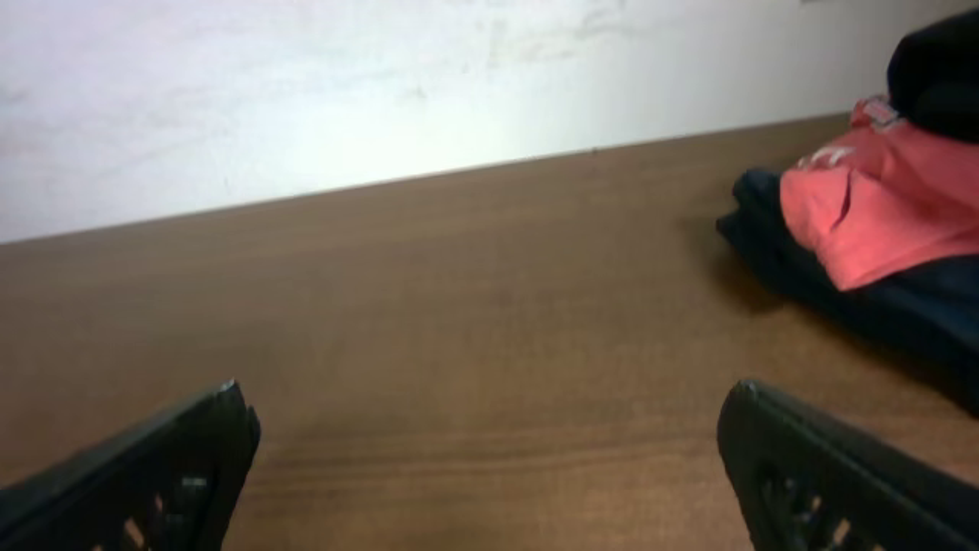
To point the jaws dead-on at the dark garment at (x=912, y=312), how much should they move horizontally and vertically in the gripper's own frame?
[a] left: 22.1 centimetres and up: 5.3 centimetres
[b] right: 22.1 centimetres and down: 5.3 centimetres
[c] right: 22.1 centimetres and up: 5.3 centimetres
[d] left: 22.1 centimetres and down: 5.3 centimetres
b
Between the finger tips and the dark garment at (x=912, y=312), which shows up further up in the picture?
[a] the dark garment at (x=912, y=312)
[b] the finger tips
a
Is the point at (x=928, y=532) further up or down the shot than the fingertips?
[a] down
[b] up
a
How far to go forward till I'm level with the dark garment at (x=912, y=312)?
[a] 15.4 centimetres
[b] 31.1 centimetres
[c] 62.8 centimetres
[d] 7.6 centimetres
a
